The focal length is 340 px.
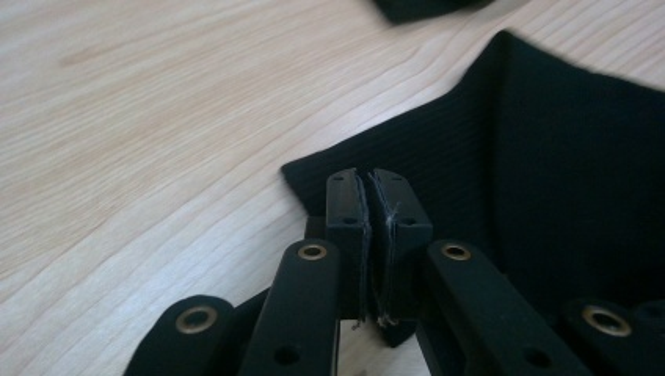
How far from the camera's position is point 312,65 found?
0.543 feet

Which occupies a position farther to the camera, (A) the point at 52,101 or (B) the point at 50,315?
(A) the point at 52,101

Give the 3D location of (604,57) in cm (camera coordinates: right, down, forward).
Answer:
(14.0, -6.7, 17.2)

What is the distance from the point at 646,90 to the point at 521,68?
0.197ft

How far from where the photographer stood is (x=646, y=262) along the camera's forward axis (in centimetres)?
10.7

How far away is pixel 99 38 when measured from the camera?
0.171 metres

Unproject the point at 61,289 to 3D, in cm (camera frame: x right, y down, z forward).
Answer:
(-9.2, 3.5, 11.5)

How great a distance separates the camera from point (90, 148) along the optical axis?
0.462 ft

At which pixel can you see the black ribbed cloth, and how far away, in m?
(549, 180), 0.128 m

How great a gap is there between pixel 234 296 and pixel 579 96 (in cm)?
17.0

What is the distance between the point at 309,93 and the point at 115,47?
0.334ft

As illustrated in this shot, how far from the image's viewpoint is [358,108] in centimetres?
15.3

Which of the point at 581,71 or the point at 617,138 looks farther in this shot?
the point at 581,71

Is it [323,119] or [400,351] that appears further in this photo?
[323,119]

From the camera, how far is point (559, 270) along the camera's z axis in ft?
0.351

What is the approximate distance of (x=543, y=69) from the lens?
0.528ft

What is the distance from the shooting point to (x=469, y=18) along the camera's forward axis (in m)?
0.184

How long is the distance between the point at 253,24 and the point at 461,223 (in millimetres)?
145
